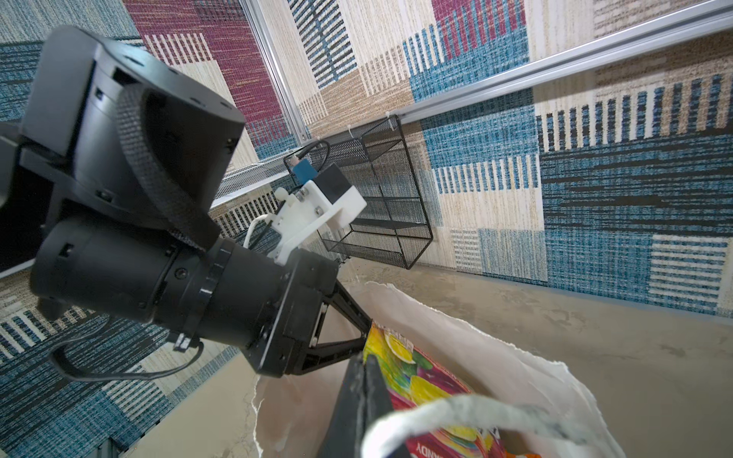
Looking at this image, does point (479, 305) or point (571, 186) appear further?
point (479, 305)

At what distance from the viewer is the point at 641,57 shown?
1.090 ft

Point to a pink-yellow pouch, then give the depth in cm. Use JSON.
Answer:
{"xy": [412, 377], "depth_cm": 19.0}

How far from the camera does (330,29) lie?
23.80 inches

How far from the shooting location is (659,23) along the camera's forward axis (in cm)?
27.7

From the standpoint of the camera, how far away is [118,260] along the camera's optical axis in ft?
0.409

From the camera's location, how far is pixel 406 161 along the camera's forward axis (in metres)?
0.622

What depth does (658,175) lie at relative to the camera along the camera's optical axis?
14.60 inches

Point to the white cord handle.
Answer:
(456, 412)

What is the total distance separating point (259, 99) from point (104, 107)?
30.00 inches

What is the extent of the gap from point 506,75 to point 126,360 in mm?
922

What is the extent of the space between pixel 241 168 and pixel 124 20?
35.9 cm

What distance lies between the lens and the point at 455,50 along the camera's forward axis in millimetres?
461

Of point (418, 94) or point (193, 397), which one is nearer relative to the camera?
point (418, 94)

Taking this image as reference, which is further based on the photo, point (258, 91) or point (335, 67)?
point (258, 91)

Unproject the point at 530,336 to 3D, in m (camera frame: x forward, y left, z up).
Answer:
(0.439, -0.286, -0.176)

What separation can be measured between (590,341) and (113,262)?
0.568 metres

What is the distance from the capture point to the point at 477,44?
0.435 meters

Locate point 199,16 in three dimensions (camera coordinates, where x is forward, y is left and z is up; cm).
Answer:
(65.3, 41.2, 49.9)
